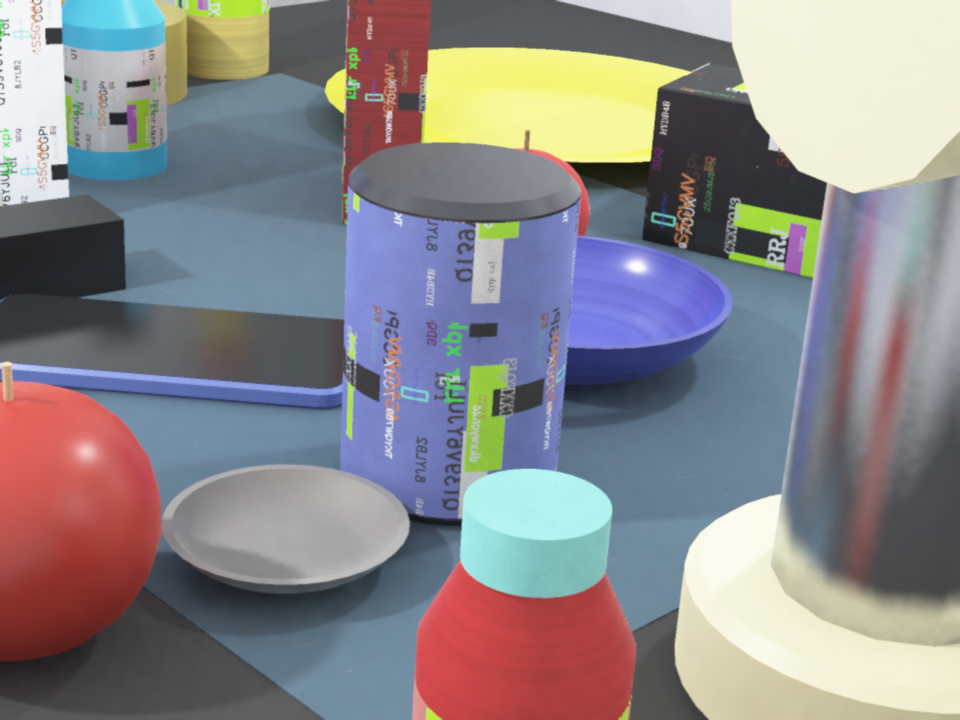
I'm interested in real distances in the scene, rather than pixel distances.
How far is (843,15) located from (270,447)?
0.929 feet

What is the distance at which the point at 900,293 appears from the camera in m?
0.39

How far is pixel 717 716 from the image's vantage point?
0.43m

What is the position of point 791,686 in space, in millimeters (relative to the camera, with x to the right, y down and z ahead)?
(78, 82, 412)

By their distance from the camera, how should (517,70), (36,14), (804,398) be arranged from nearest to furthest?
(804,398) < (36,14) < (517,70)

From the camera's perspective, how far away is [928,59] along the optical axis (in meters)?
0.35

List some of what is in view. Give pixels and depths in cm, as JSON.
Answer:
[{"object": "bowl", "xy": [285, 527], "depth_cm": 51.9}, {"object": "can", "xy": [455, 319], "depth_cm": 50.1}]

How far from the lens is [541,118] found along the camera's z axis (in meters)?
1.00

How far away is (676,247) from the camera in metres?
0.80

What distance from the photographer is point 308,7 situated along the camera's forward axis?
1.29m

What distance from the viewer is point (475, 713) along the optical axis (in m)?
0.33

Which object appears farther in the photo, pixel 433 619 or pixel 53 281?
pixel 53 281

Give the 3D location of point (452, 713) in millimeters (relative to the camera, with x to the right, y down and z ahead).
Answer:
(-6, 71, 331)

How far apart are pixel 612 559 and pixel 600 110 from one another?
1.811 feet

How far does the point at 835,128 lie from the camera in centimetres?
37.6

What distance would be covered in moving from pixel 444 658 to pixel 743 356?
375 mm

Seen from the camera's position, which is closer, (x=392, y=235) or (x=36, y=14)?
(x=392, y=235)

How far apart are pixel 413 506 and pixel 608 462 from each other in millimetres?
87
